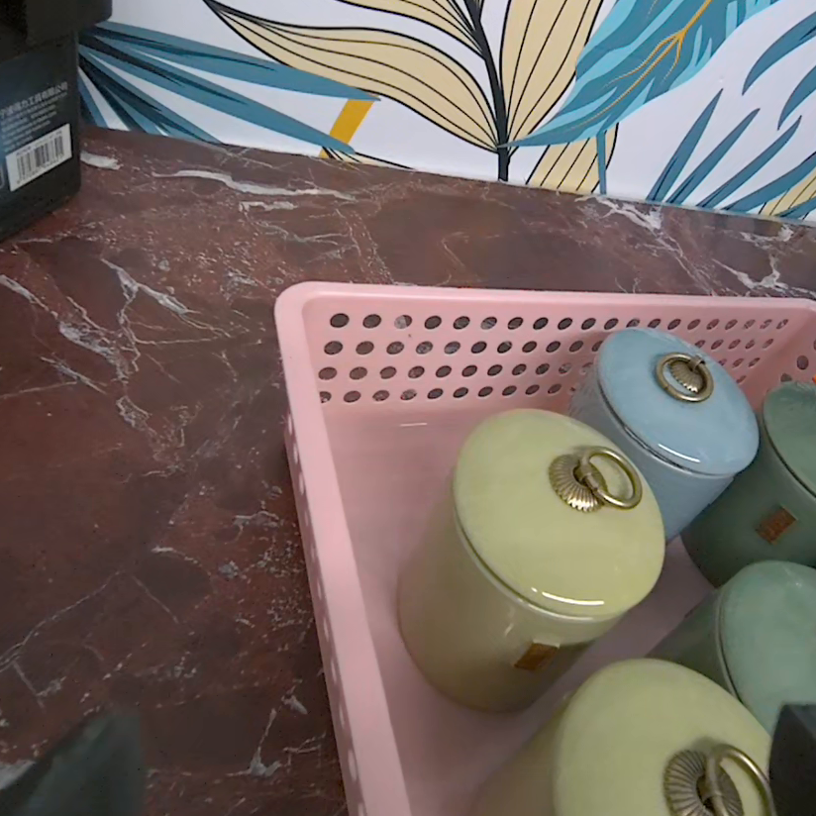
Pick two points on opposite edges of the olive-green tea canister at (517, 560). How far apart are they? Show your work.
True size ≈ 6.9 cm
Opposite edges: (433, 521), (624, 611)
Size in the image = √((624 − 433)² + (611 − 521)²) = 211 px
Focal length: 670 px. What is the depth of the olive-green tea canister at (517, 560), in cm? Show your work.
Distance from the camera = focal length × true size / size in the image = 670 × 6.9 / 211 = 21.9 cm
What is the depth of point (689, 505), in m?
0.297
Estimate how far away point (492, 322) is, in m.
0.322
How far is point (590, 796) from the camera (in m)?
0.172
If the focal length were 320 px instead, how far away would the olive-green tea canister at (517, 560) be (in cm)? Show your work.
Distance from the camera = focal length × true size / size in the image = 320 × 6.9 / 211 = 10.5 cm
